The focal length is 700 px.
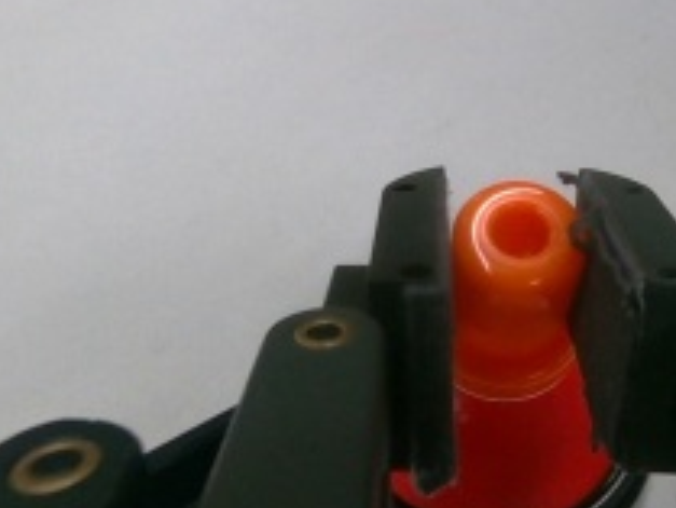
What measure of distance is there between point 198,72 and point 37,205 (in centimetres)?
6.2

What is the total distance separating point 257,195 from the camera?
19.0 centimetres

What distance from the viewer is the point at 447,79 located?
0.709ft

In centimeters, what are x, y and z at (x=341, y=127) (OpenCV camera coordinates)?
(0.2, -3.6, 20.5)

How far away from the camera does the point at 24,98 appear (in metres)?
0.218

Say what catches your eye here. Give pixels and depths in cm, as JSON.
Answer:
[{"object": "orange stamp", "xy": [519, 334], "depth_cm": 10.0}]

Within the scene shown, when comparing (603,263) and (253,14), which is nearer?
(603,263)

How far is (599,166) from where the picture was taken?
190 millimetres

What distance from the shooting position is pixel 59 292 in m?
0.175

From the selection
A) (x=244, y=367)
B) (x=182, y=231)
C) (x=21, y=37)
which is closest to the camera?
(x=244, y=367)

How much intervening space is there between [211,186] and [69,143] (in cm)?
4.3

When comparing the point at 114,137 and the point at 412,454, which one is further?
the point at 114,137

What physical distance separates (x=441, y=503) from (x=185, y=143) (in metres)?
0.125

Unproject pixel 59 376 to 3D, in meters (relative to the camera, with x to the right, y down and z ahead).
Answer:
(-0.058, 0.027, 0.160)

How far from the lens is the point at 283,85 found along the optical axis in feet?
0.714

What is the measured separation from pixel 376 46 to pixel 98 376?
0.430ft

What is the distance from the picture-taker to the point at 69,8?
246 millimetres

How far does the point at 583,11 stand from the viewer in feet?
0.774
